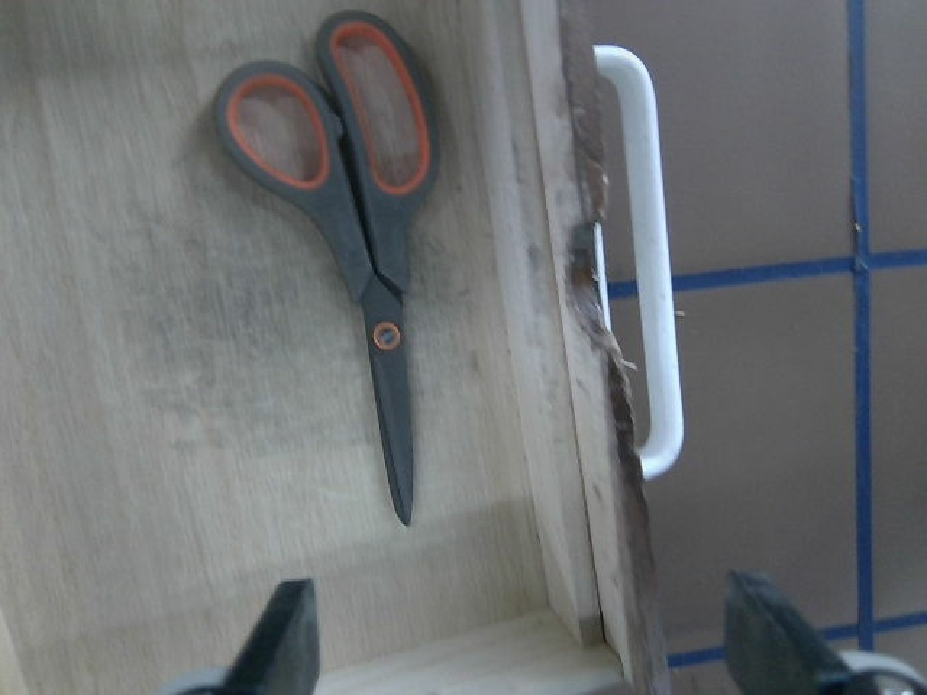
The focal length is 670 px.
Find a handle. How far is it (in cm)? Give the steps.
Position in the image: (623, 68)
Edges: (622, 48), (668, 468)
Apparent size = √((668 − 622)² + (468 − 48)²) = 423 px
Real size ≈ 15.9 cm
Depth = focal length × real size ÷ apparent size = 670 × 15.9 ÷ 423 = 25.2 cm
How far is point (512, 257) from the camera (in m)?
0.257
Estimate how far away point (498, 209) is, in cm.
26.2
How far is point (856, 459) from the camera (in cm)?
41.9
